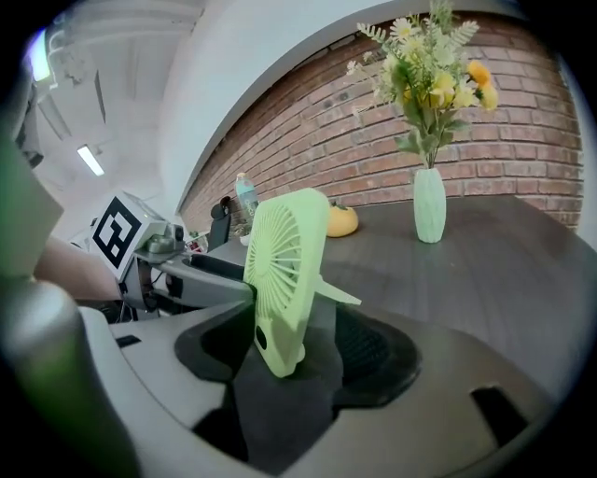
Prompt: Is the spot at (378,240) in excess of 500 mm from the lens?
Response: No

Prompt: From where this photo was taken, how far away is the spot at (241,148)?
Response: 827 mm

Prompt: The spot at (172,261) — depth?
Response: 117 mm

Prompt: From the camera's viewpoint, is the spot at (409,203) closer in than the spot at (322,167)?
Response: Yes

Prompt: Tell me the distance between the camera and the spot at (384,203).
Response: 478 mm

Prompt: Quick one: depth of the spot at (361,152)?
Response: 464 mm

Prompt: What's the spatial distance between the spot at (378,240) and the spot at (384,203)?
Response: 294 mm

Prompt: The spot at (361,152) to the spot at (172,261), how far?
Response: 615 mm

